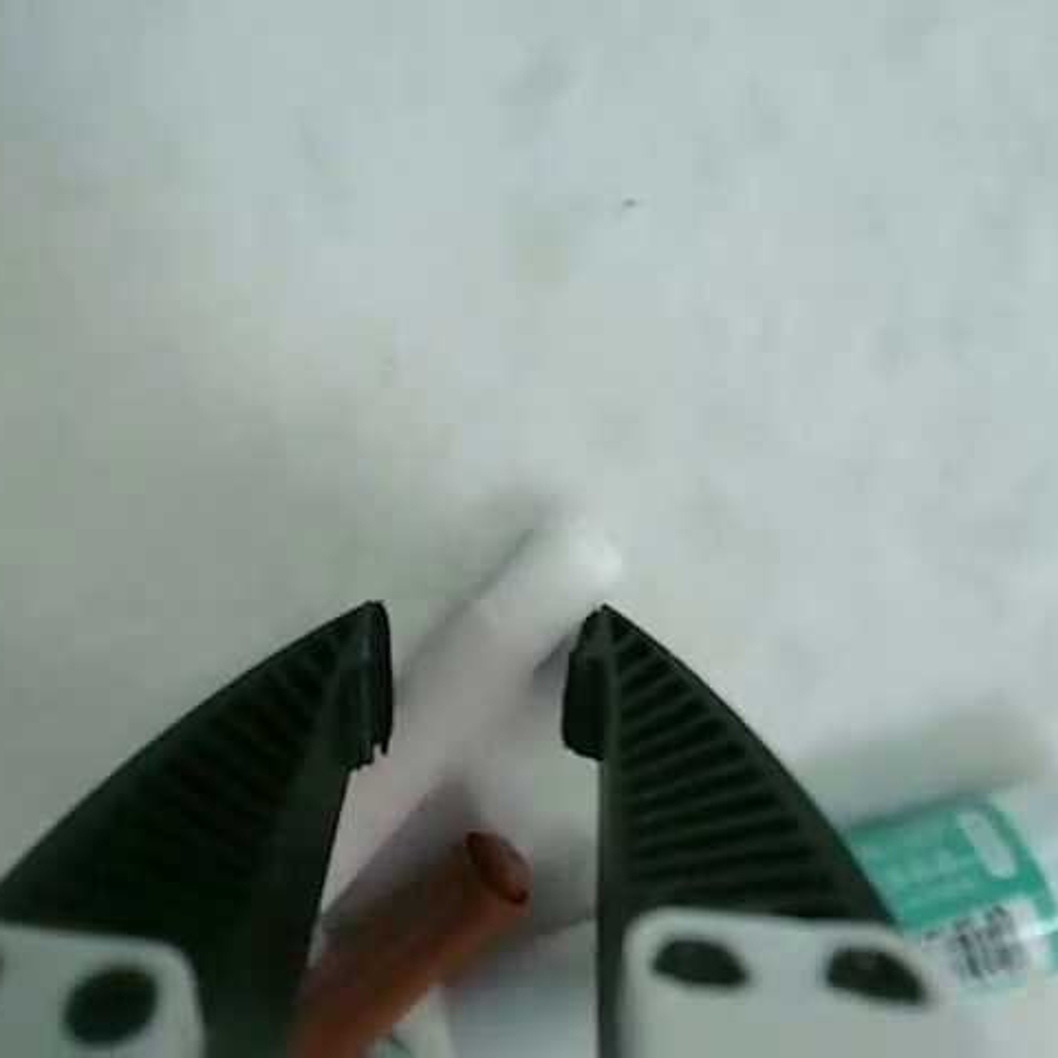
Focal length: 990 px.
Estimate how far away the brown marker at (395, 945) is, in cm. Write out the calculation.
True size ≈ 1.6 cm
Edge pixels: (365, 908), (430, 988)
Size in pixels = sqrt((430 - 365)^2 + (988 - 908)^2) = 103 px
Distance from the camera = focal length * true size / size in pixels = 990 * 1.6 / 103 = 15.4 cm
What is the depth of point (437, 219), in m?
0.147
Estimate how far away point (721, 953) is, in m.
0.083
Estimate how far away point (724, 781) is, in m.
0.103
